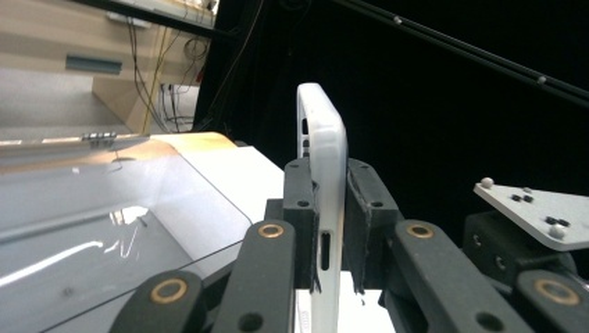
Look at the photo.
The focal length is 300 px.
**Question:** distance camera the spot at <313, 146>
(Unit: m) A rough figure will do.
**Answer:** 0.10 m.

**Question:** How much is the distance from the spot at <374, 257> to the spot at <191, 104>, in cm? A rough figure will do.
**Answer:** 190 cm.

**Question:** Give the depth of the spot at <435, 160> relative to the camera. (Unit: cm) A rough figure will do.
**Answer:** 105 cm.

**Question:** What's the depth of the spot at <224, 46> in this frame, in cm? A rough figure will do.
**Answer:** 134 cm.

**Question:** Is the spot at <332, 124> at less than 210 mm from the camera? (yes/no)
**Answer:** Yes.

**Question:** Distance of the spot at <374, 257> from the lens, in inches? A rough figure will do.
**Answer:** 3 in.

